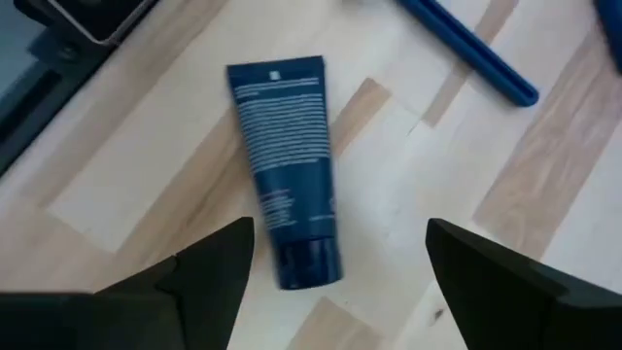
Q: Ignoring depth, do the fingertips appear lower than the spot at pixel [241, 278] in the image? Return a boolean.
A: False
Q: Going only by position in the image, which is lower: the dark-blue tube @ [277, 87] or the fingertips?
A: The fingertips
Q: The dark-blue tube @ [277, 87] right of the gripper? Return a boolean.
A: False
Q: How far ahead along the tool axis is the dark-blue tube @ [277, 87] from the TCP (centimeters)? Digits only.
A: 4.4
